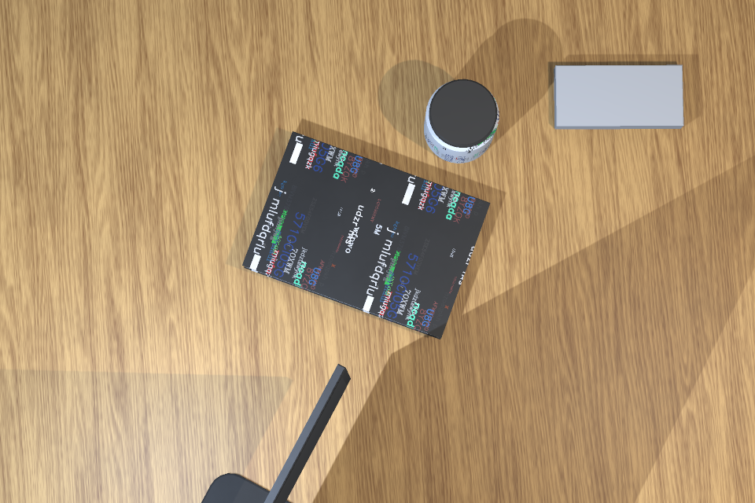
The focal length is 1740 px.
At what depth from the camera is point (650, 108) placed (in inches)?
80.78

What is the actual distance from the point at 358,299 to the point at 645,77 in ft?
1.413

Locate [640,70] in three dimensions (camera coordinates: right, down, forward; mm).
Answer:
(312, -215, 2057)

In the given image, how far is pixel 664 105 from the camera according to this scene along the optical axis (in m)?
2.052

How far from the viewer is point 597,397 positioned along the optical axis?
2039mm

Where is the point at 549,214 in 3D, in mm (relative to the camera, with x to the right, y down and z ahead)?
(204, -43, 2062)

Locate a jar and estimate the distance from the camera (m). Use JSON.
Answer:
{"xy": [461, 121], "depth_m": 1.960}

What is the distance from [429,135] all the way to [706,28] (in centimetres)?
37.1

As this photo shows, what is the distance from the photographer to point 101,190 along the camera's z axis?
2.064m

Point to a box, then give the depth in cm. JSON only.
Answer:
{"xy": [618, 97], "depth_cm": 205.3}

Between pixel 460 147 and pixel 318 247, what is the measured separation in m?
0.207

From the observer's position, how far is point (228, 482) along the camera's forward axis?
6.623 ft

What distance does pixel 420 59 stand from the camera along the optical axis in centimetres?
208.1

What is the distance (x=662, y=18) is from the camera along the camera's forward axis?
2.087 metres

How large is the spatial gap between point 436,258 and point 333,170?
0.524ft

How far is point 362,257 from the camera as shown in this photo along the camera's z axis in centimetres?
202.5
